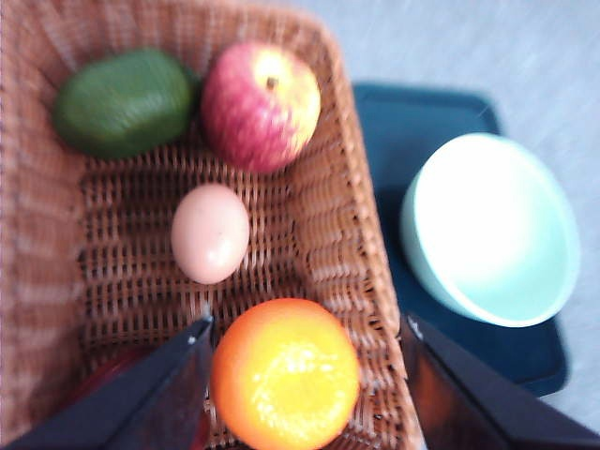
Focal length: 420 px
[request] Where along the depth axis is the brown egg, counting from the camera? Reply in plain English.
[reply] About 235mm.
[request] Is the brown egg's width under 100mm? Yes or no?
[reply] Yes.
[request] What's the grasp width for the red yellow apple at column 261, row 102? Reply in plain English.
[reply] Somewhere near 69mm.
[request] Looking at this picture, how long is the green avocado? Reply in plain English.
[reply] 79mm or so.
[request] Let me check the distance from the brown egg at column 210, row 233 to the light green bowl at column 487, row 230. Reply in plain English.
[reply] Close to 238mm.
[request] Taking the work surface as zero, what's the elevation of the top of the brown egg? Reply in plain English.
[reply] It reaches 50mm.
